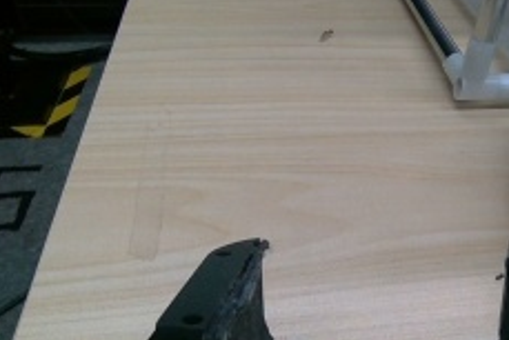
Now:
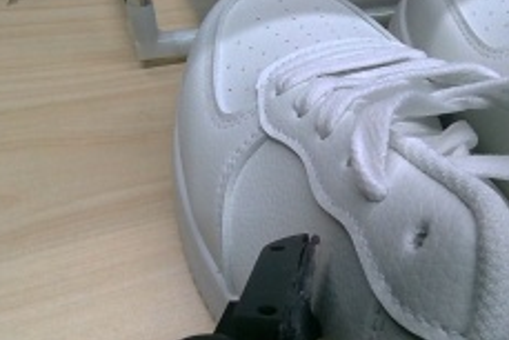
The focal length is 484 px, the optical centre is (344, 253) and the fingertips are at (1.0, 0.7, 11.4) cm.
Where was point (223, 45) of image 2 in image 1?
out of view
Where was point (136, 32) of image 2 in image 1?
[468, 70]
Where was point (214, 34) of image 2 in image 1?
out of view
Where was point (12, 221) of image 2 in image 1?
[346, 247]
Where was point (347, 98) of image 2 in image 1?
out of view
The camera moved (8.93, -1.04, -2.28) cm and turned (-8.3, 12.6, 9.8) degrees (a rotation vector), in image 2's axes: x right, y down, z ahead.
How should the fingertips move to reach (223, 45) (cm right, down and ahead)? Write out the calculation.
In image 1: out of view, so can't triangulate
Estimated depth ≈ 16.9 cm
Right of the camera = (x − centre x) × depth / focal length = (223 − 344) × 16.9 / 484 = -4.2 cm
Down from the camera = (y − centre y) × depth / focal length = (45 − 253) × 16.9 / 484 = -7.3 cm
Offset = (right, down, depth) − fingertips = (-4.2, -7.3, 16.9) − (1.0, 0.7, 11.4) = (-5.2, -8.0, 5.5) cm
Is that point where the fingertips would close? no
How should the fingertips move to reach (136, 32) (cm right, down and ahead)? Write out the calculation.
In image 1: (468, 70)
Lens distortion: small
Corrected for the turn = (468, 70) rotated by (8.3, -12.6, -9.8) degrees = (324, -20)
Parallax in x = 324 − 136 = 188 px
Pixels from centre = 324 − 344 = -20 px
Depth = (focal length × move right − pixels from centre × move ahead) / parallax = (484 × 8.93 − (-20) × (-2.28)) / 188 = (4322.12 − 45.6) / 188 = 4276.52 / 188 = 22.7 cm
Right of the camera = (x − centre x) × depth / focal length = (136 − 344) × 22.7 / 484 = -9.8 cm
Down from the camera = (y − centre y) × depth / focal length = (32 − 253) × 22.7 / 484 = -10.4 cm
Offset = (right, down, depth) − fingertips = (-9.8, -10.4, 22.7) − (1.0, 0.7, 11.4) = (-10.8, -11.1, 11.3) cm
Is that point where the fingertips would close? no
